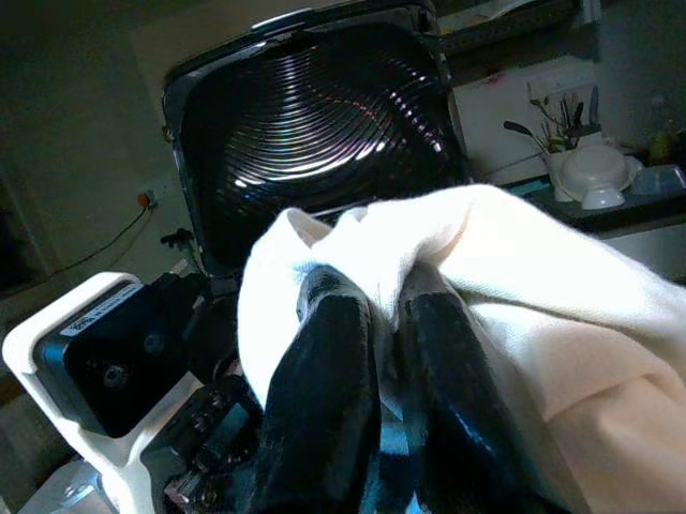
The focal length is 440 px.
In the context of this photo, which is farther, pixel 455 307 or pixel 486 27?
pixel 486 27

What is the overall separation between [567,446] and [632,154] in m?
1.188

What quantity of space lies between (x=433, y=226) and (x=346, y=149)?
60.9 centimetres

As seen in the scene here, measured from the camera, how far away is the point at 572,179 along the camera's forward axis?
0.978 metres

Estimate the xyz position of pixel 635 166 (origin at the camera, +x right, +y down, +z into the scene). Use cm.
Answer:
(64.4, -18.9, 95.7)

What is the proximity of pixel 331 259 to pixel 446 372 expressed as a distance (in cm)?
3.5

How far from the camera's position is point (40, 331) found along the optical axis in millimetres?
131

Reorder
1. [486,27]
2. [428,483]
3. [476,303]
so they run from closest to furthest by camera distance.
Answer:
[428,483]
[476,303]
[486,27]

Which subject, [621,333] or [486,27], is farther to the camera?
[486,27]

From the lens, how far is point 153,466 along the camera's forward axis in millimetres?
141

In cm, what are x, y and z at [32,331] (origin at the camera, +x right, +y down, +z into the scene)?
(-9.4, 2.4, 13.1)

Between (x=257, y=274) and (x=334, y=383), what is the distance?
54mm

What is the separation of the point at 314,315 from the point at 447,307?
0.022m

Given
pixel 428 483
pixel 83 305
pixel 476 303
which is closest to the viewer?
pixel 428 483

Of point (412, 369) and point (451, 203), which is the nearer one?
point (412, 369)

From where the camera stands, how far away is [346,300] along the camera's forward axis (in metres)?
0.072

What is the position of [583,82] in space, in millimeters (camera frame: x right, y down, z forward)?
(564, -397, 1017)

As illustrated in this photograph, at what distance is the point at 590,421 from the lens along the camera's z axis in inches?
3.03

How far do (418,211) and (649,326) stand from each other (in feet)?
0.164

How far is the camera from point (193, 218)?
73.5 cm

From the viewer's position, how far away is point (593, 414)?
7.7cm

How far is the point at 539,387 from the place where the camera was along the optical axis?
0.078 m

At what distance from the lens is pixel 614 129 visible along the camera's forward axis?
1.021 metres
